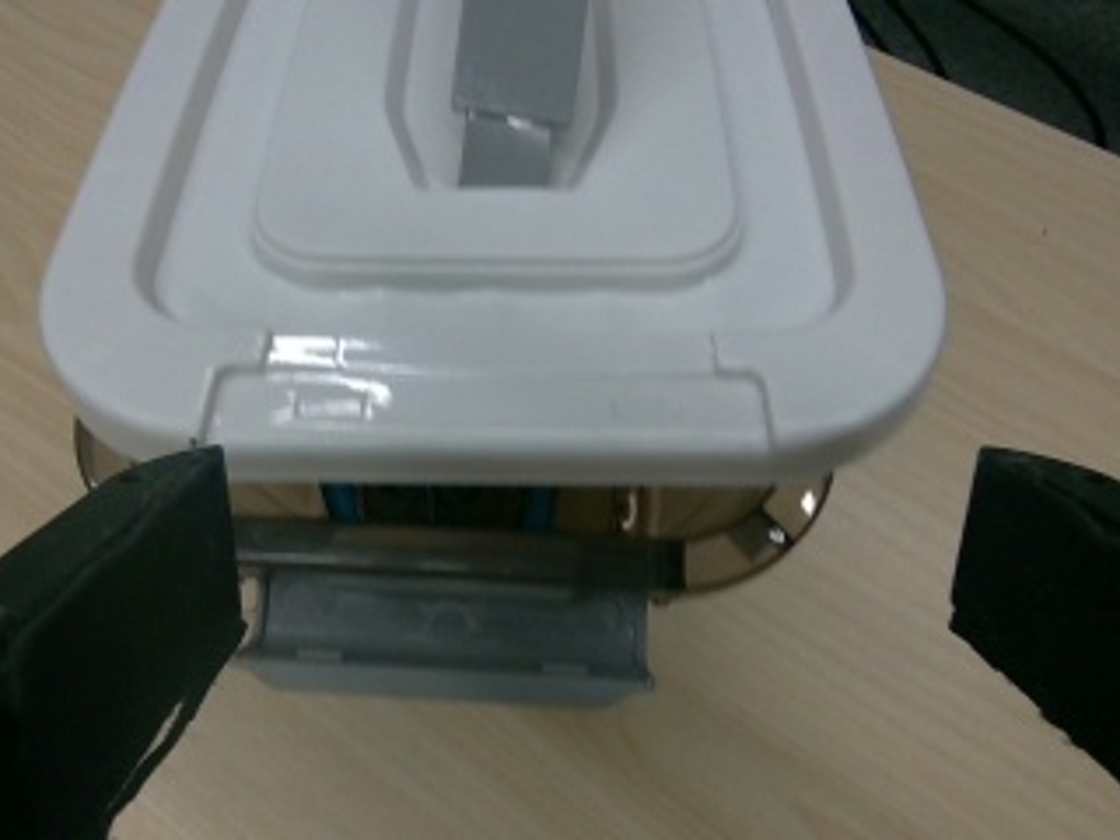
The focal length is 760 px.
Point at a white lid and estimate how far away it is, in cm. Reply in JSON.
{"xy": [516, 288], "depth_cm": 17.4}
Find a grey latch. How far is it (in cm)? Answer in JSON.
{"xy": [498, 92], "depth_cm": 18.5}
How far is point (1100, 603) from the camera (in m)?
0.07
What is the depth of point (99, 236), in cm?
17.3
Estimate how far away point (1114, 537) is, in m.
0.07
